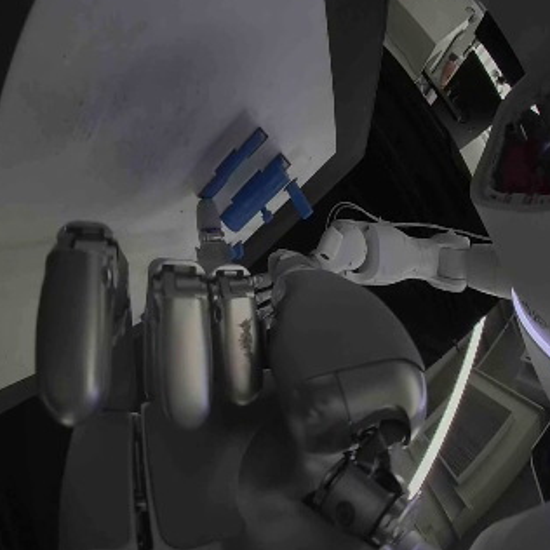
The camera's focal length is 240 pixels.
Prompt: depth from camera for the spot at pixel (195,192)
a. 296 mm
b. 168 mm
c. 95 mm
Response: b

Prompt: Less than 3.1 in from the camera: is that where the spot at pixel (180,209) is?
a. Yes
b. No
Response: b

